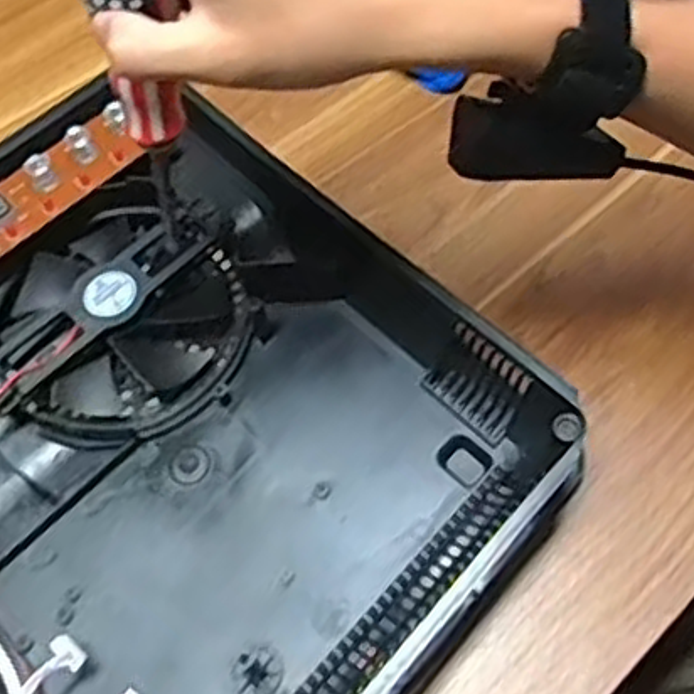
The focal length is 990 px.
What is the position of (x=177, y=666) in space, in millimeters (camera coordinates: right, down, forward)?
(-69, 130, 461)

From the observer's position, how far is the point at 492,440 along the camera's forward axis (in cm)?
48.8

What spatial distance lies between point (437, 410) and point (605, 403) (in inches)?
3.48

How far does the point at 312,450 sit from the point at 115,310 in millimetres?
118

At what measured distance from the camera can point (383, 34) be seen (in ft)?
1.10

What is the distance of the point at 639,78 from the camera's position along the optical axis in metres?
0.35

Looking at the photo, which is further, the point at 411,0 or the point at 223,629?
the point at 223,629

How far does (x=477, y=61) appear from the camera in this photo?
34.3cm

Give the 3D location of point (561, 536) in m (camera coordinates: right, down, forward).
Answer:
(0.103, 0.088, 0.489)

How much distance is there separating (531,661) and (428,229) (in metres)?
0.23

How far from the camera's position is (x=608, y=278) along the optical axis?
20.85 inches

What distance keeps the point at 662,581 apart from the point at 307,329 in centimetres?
21.1

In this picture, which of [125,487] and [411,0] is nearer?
[411,0]

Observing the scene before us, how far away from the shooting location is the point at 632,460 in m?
0.50

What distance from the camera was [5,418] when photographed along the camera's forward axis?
505 millimetres

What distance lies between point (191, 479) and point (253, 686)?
94mm

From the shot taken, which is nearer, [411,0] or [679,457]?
[411,0]

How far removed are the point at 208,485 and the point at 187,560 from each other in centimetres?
3.3

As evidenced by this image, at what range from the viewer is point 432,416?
497 mm

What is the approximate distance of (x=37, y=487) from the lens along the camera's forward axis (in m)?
0.50

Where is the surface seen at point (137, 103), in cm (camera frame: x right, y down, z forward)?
(-8.4, -9.8, 39.8)
